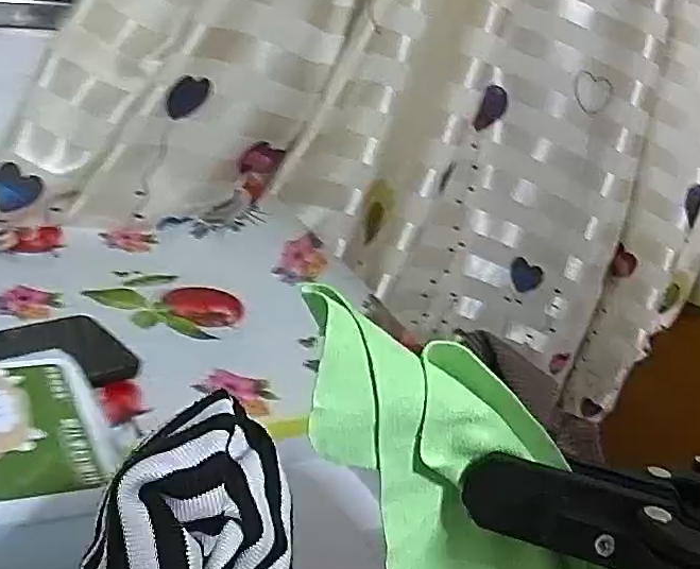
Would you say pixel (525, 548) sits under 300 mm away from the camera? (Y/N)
Y.
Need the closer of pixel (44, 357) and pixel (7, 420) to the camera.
Pixel (7, 420).
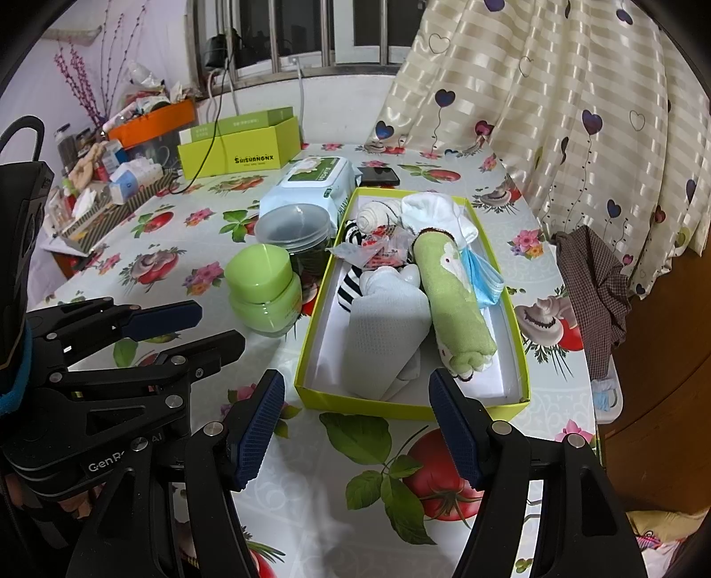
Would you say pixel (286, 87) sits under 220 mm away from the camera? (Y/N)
N.
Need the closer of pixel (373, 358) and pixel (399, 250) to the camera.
Pixel (373, 358).
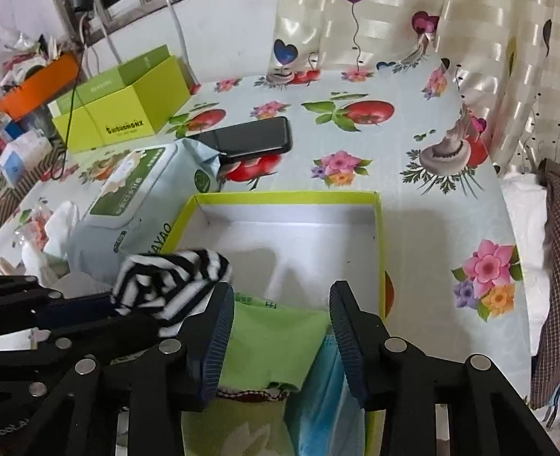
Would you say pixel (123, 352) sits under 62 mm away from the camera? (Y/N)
N.
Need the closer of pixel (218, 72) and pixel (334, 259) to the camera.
Pixel (334, 259).
